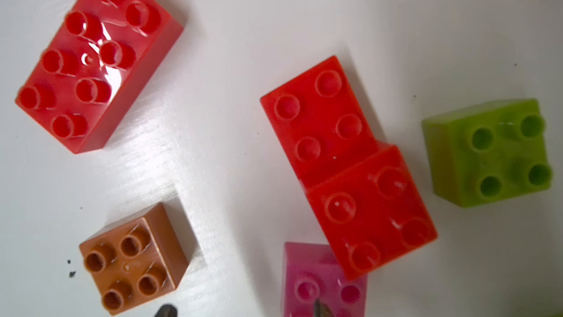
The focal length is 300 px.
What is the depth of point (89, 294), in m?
0.145
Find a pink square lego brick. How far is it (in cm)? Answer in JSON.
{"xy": [314, 279], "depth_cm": 11.6}
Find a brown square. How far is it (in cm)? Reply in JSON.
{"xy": [134, 258], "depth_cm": 12.3}
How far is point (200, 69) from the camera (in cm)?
13.0
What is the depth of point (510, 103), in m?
0.108
